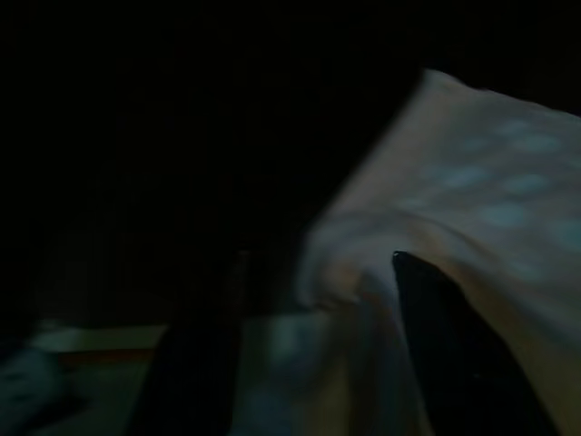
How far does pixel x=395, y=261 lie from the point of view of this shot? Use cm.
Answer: 11.2 cm.
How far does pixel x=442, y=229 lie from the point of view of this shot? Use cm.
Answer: 13.3 cm.
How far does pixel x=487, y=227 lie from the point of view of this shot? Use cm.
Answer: 12.8 cm.
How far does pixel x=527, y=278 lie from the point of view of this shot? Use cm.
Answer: 11.3 cm.
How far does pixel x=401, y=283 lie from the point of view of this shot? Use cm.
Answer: 10.0 cm.
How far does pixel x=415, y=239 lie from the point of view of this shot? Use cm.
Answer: 12.9 cm.
